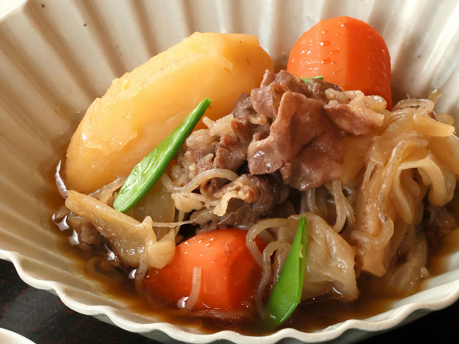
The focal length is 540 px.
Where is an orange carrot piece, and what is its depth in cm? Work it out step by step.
Pixel: (215, 271)
Endpoints: (147, 285), (265, 247)
Apparent span = sqrt((265 - 147)**2 + (285 - 247)**2) = 124 px
Actual span ~ 3.6 cm
Depth = focal length * actual span / apparent span = 540 * 3.6 / 124 = 15.7 cm
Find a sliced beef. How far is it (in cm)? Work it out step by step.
Pixel: (299, 144)
Endpoints: (289, 184), (311, 98)
Apparent span = sqrt((311 - 289)**2 + (184 - 98)**2) = 89 px
Actual span ~ 2.5 cm
Depth = focal length * actual span / apparent span = 540 * 2.5 / 89 = 15.2 cm
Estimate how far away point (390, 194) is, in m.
0.156
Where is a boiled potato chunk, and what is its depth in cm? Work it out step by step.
Pixel: (160, 103)
Endpoints: (66, 167), (255, 38)
Apparent span = sqrt((255 - 66)**2 + (167 - 38)**2) = 229 px
Actual span ~ 7.3 cm
Depth = focal length * actual span / apparent span = 540 * 7.3 / 229 = 17.2 cm
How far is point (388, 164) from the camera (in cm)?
15.2
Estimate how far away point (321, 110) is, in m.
0.152
